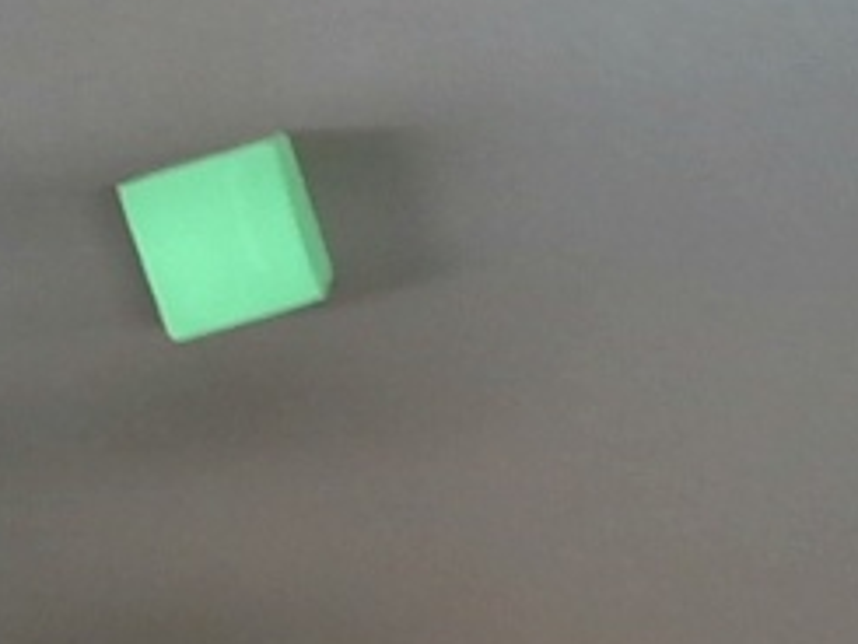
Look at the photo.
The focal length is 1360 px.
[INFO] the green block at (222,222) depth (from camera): 48.7 cm
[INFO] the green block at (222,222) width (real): 6.5 cm
